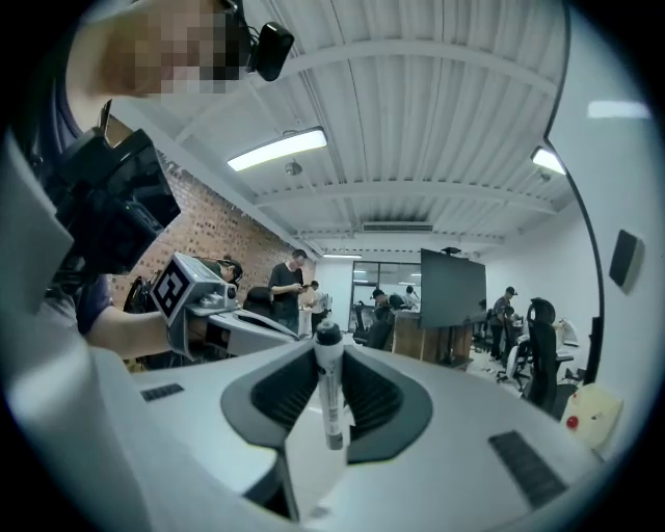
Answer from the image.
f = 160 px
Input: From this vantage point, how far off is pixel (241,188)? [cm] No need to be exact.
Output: The camera is 239 cm from pixel (241,188).
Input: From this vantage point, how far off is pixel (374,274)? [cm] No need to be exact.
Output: The camera is 436 cm from pixel (374,274).
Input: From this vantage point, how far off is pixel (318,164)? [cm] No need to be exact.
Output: The camera is 197 cm from pixel (318,164).
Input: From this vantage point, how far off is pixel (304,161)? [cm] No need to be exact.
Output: The camera is 192 cm from pixel (304,161).
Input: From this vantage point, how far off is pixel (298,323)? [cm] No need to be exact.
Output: The camera is 198 cm from pixel (298,323).
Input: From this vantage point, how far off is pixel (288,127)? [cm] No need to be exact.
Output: The camera is 140 cm from pixel (288,127).
